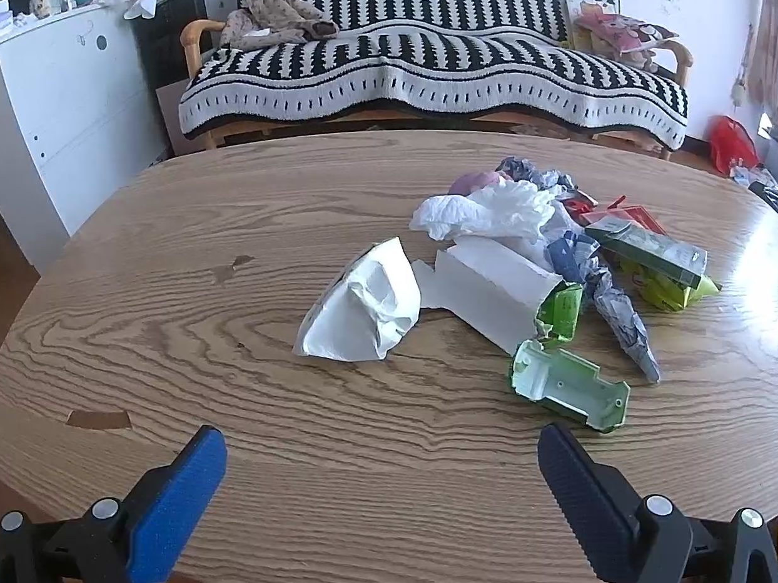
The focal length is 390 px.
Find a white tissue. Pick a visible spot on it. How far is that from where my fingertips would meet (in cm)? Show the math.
Where the fingertips would meet: at (377, 419), depth ≈ 13.1 cm
White tissue: at (371, 304), depth ≈ 21.8 cm
Forward = object depth − fingertip depth = 21.8 − 13.1 = 8.7 cm
Right of the fingertips ≈ -0.3 cm
Down from the fingertips ≈ -4.3 cm
Total distance = √(forward² + right² + down²) = √(8.7² + (-0.3)² + (-4.3)²) = 9.7 cm
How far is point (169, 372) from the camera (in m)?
0.253
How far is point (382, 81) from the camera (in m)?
0.897
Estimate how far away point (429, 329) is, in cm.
26.8
